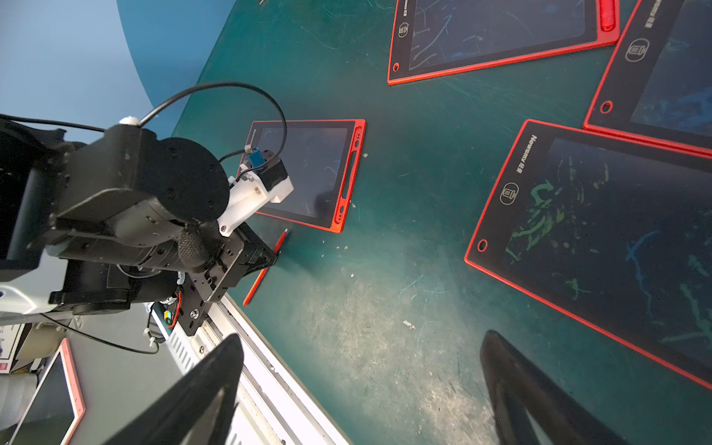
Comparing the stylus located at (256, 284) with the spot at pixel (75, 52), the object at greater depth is the spot at pixel (75, 52).
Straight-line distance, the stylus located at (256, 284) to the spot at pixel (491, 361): 0.326 m.
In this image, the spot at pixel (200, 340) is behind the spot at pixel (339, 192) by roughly 0.052 m.
